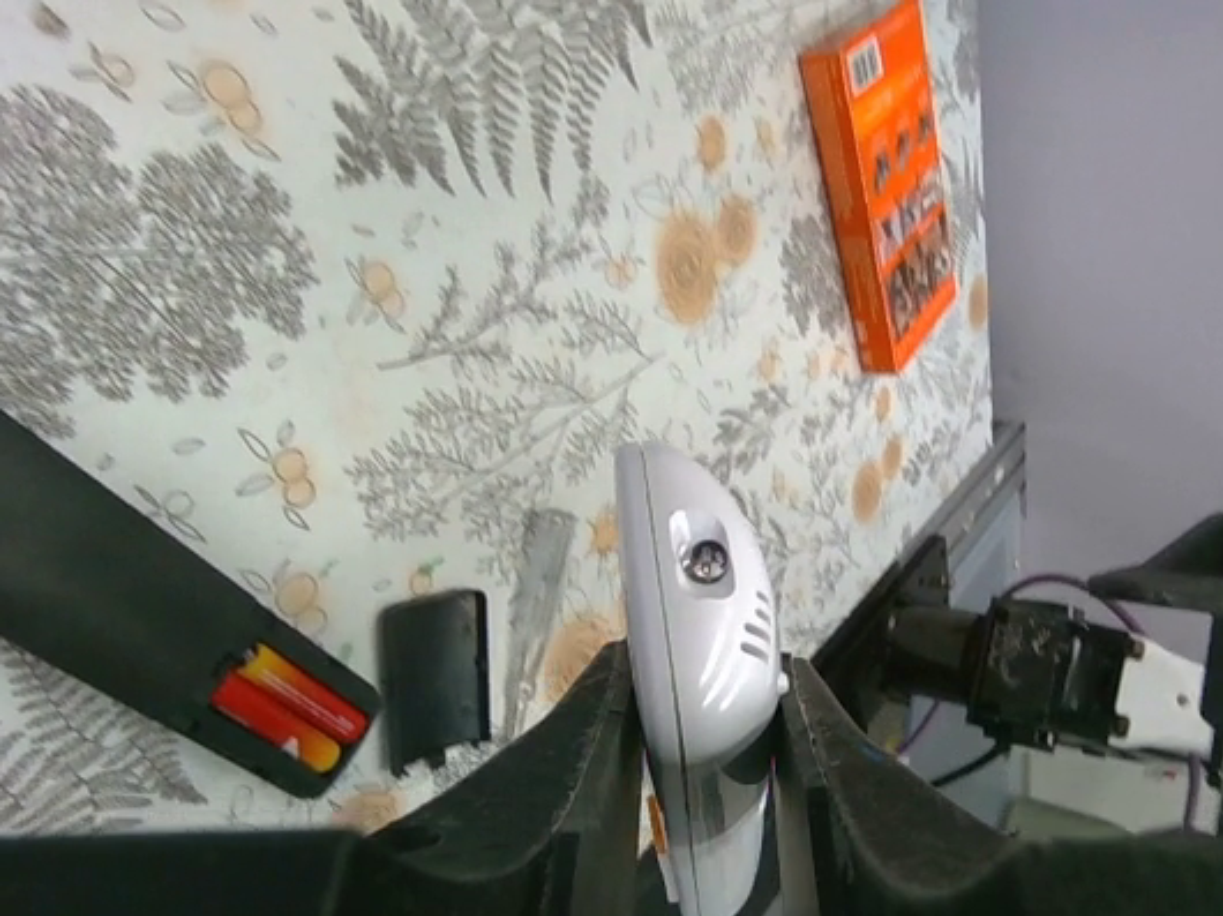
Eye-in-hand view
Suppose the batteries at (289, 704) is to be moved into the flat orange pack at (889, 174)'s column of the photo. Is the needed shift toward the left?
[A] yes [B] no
B
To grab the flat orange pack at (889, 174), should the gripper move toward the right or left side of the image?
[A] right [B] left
A
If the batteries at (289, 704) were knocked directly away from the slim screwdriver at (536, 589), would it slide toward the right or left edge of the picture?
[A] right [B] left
B
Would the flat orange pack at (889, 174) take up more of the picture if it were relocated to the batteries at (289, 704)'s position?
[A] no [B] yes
B
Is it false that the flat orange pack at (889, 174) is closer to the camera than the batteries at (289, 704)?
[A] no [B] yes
B
